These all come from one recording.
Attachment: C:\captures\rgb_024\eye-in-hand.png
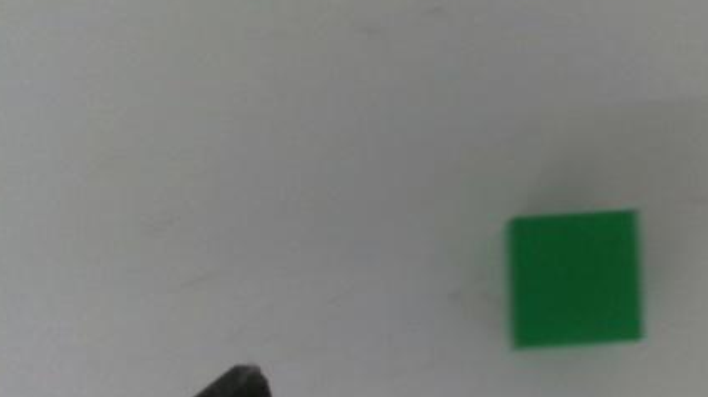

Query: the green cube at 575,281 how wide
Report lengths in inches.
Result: Around 2.2 inches.
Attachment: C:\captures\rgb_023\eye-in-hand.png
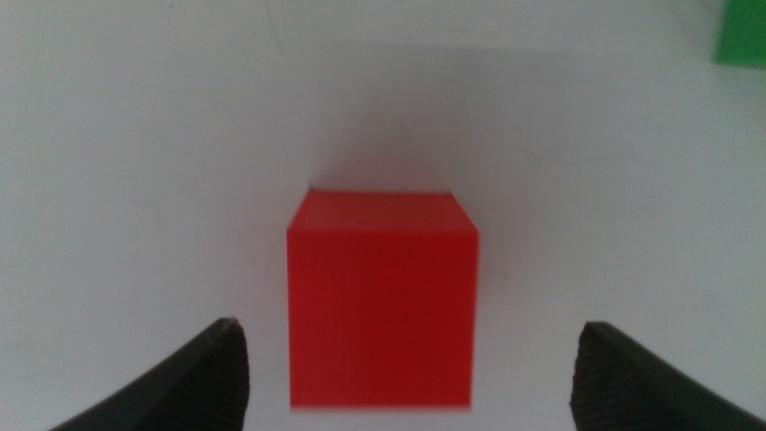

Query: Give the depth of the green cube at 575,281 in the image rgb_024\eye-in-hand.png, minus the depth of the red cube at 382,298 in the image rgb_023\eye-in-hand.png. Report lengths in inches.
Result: 6.7 inches.
